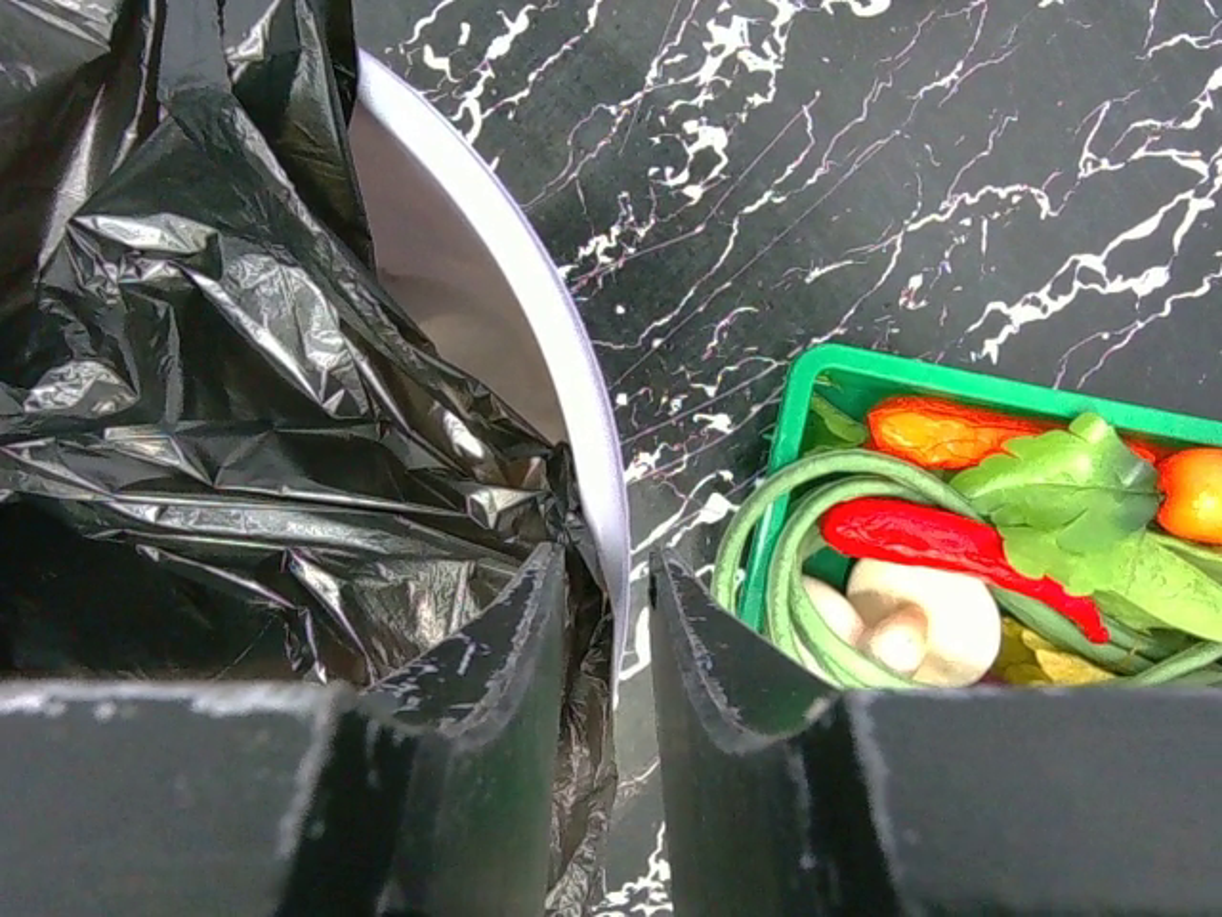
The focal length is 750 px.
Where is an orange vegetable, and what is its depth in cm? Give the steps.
Pixel: (1190, 476)
Endpoints: (1189, 449), (1189, 539)
Size in the image = 539 - 449 = 90 px
Real size ≈ 4.3 cm
Depth = focal length · real size / size in the image = 750 · 4.3 / 90 = 35.8 cm
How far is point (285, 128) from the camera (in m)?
0.127
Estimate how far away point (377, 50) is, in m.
0.395
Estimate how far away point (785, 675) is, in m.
0.082
